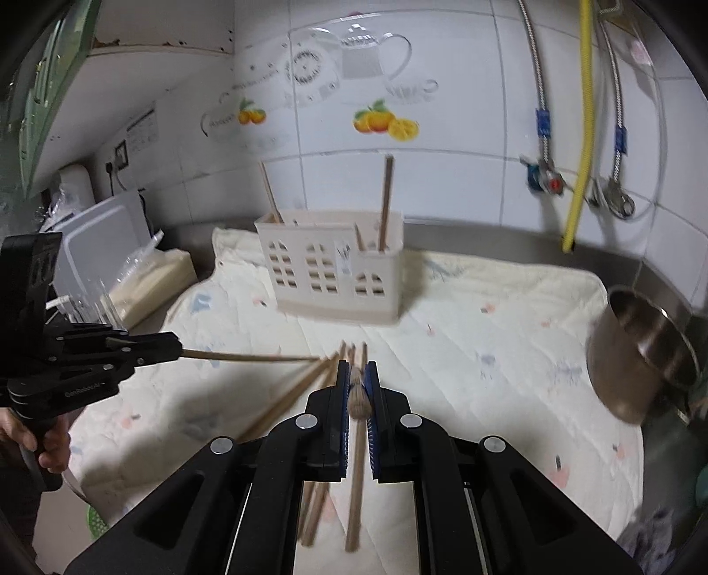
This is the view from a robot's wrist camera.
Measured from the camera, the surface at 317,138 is 15 in away.
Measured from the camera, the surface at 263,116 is 15 in away.
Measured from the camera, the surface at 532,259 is 14 in away.
